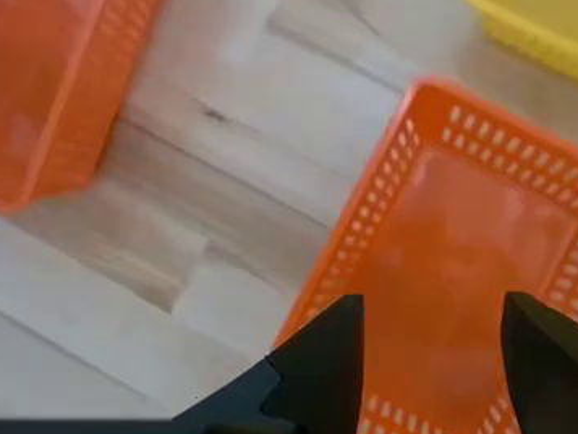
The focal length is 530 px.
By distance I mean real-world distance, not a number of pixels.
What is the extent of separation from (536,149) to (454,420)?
143 mm

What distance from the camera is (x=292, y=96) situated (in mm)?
281

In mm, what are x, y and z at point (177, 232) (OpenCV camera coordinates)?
(-57, 8, 292)

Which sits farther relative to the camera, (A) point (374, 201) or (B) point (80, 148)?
(B) point (80, 148)

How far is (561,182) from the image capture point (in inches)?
8.64

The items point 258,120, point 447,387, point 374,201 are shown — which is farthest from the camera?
point 258,120

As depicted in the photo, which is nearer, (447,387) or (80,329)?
(447,387)

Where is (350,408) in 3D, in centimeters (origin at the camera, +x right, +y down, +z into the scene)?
(1.0, 3.2, 8.6)

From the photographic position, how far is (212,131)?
29.0 centimetres

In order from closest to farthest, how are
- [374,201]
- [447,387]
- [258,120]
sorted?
[374,201] < [447,387] < [258,120]

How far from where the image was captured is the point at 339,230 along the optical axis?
21.2 cm

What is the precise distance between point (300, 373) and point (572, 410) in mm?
38

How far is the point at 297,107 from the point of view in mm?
280

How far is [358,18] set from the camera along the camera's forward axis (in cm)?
27.4

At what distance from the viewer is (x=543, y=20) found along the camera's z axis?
0.252 metres

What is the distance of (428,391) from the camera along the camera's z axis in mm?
259

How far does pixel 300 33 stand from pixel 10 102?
162 mm

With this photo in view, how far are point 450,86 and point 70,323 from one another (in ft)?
0.765

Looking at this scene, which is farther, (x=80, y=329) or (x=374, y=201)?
(x=80, y=329)

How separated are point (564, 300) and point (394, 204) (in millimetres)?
95

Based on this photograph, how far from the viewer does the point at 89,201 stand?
0.996ft

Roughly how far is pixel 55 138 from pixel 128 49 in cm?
6.5

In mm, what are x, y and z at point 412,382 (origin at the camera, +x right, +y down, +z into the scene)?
(63, 85, 261)
